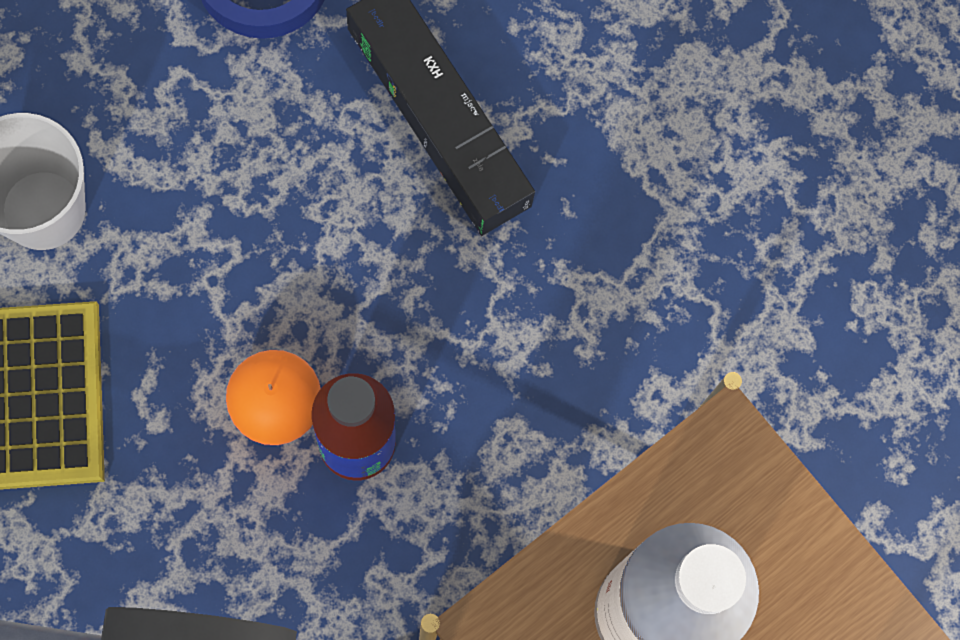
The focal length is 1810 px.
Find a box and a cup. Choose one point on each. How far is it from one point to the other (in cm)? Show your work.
Box: at (441, 111), depth ≈ 131.8 cm
Cup: at (39, 182), depth ≈ 133.0 cm
Offset in the image plane ≈ 30.1 cm
Depth offset = 133.0 − 131.8 = 1.2 cm
Straight-line distance = √(offset in the image plane² + depth offset²) = √(30.1² + 1.2²) = 30.1 cm
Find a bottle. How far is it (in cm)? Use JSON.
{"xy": [679, 588], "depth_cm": 80.9}
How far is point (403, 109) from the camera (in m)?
1.345
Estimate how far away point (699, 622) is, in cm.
83.1
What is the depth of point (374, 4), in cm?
133.6
